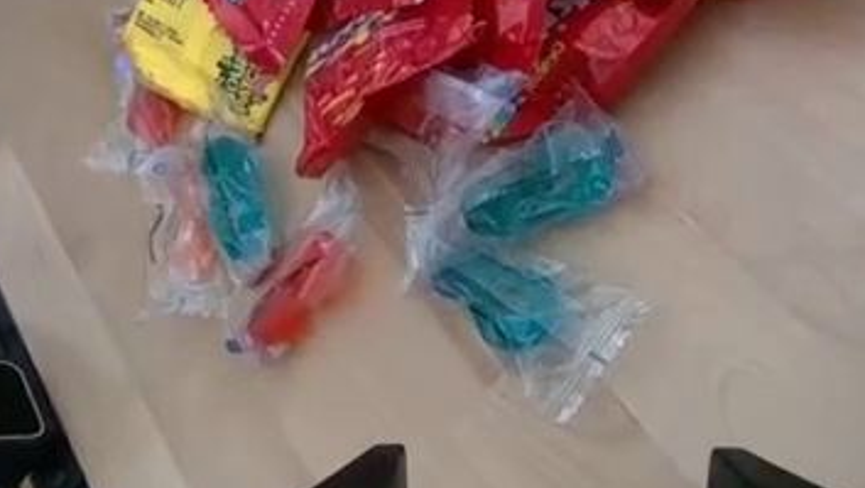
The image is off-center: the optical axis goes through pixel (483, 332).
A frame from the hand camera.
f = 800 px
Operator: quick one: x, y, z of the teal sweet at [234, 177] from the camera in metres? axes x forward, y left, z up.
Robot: (0.279, 0.089, 0.056)
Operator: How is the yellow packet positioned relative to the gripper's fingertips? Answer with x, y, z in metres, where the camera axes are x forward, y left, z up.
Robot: (0.189, 0.121, 0.122)
